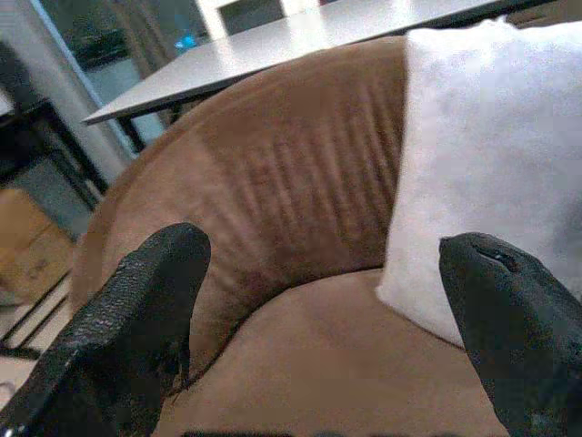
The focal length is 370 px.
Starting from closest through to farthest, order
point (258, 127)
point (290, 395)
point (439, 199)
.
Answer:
point (439, 199) < point (290, 395) < point (258, 127)

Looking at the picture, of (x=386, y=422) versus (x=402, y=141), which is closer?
(x=386, y=422)

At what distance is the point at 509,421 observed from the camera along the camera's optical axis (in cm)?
7.1

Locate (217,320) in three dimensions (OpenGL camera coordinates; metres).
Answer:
(-0.138, -0.180, -0.653)

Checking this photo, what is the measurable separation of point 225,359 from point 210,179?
311 mm

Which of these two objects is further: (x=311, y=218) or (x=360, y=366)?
(x=311, y=218)

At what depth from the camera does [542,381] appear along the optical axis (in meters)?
0.06

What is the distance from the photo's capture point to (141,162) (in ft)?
2.11

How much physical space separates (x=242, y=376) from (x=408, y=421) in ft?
0.86

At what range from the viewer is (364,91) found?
2.024 feet

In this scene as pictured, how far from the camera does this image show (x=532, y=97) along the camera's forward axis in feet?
1.14

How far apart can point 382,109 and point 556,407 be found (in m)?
0.59

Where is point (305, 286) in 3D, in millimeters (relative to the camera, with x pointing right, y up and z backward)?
(18, -134, -727)

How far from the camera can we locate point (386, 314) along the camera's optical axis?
0.60m

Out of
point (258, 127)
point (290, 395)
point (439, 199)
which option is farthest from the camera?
point (258, 127)

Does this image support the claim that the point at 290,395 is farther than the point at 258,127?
No

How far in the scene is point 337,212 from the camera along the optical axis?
66.0 centimetres

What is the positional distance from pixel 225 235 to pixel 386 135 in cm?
32.1

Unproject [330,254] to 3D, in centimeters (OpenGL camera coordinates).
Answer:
(6.4, -6.8, -69.5)

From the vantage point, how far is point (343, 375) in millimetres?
534

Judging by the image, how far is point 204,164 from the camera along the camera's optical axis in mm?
646

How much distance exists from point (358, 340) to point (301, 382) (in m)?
0.11

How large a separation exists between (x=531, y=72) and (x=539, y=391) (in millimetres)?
376
